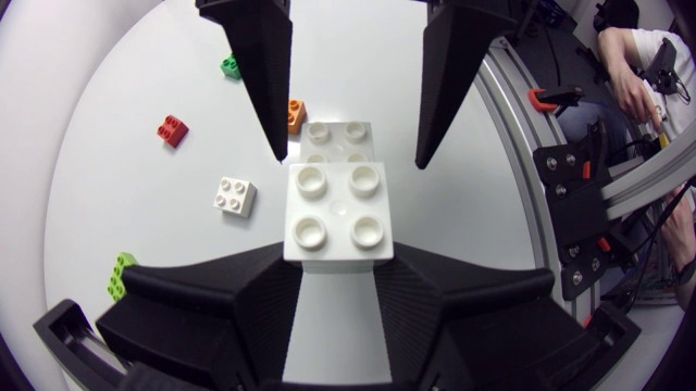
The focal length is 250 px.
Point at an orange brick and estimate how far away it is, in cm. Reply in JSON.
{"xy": [296, 104], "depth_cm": 24.2}
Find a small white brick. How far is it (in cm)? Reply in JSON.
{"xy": [235, 194], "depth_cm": 21.4}
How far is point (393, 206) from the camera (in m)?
0.221
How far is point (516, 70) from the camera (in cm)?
23.2
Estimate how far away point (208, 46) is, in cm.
33.5
